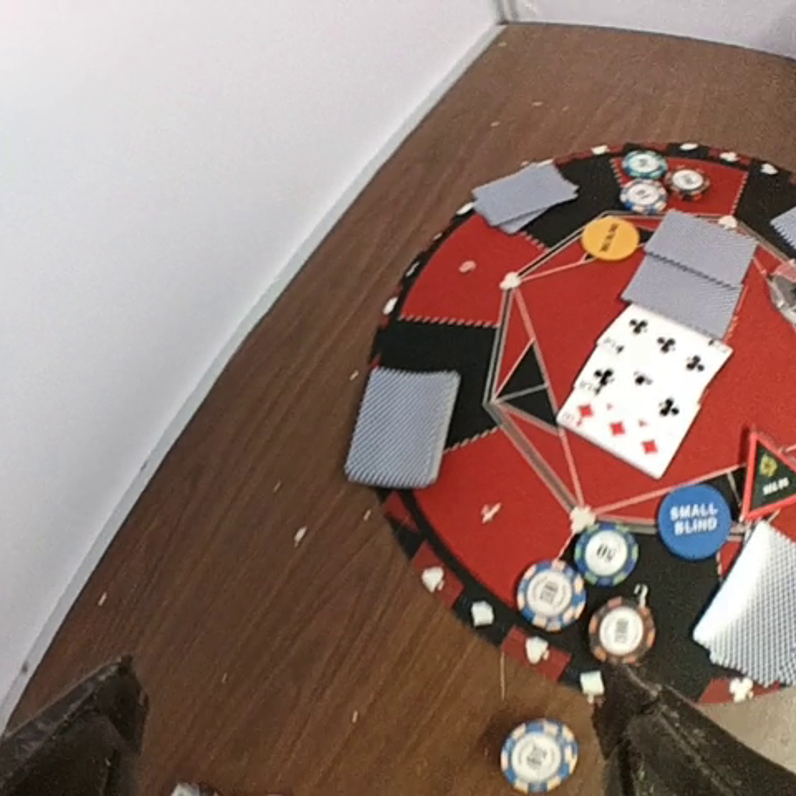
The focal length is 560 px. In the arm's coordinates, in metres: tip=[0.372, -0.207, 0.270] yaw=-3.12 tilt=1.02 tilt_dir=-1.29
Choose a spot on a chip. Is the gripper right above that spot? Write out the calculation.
Chip: at (539, 753)
Spot straight below the gripper: (533, 706)
Error right in the picture ≈ 0.005 m
Error up in the picture ≈ -0.028 m
Picture right, in the arm's axes = (cos(yaw), sin(yaw)) = (cos(-3.12), sin(-3.12)) = (-1.000, -0.022)
Picture up, in the arm's axes = (-sin(yaw), cos(yaw)) = (0.022, -1.000)
Move = error right × picture right + error up × picture up = 0.005 × (-1.000, -0.022) + (-0.028) × (0.022, -1.000) = (-0.006, 0.028) m
Goal = tip + move = (0.372, -0.207) + (-0.006, 0.028) = (0.366, -0.179) m
Length of the move = √((-0.006)² + 0.028²) = 0.029 m
Lined up (within 0.02 m)? 0.029 ≥ 0.02, so no
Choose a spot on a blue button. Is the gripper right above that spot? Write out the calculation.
Blue button: at (694, 513)
Spot straight below the gripper: (533, 706)
Error right in the picture ≈ 0.116 m
Error up in the picture ≈ 0.104 m
Picture right, in the arm's axes = (cos(yaw), sin(yaw)) = (cos(-3.12), sin(-3.12)) = (-1.000, -0.022)
Picture up, in the arm's axes = (-sin(yaw), cos(yaw)) = (0.022, -1.000)
Move = error right × picture right + error up × picture up = 0.116 × (-1.000, -0.022) + 0.104 × (0.022, -1.000) = (-0.114, -0.107) m
Goal = tip + move = (0.372, -0.207) + (-0.114, -0.107) = (0.258, -0.314) m
Length of the move = √((-0.114)² + (-0.107)²) = 0.156 m
Lined up (within 0.02 m)? 0.156 ≥ 0.02, so no
